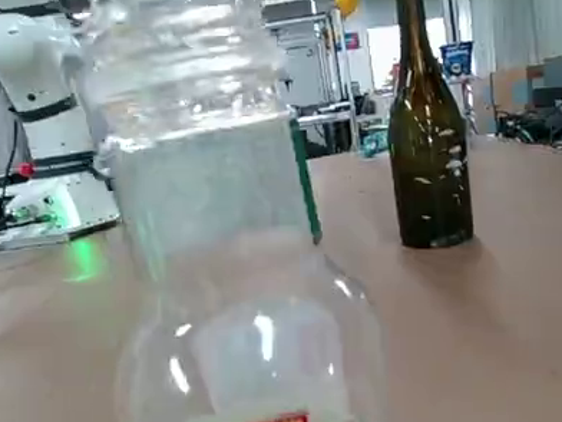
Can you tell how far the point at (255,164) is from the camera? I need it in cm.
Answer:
11.5
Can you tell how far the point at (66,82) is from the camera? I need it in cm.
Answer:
110.3
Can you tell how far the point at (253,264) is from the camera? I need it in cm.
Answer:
11.7
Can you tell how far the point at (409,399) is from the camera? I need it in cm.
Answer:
31.5
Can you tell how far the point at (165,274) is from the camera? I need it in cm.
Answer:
11.8
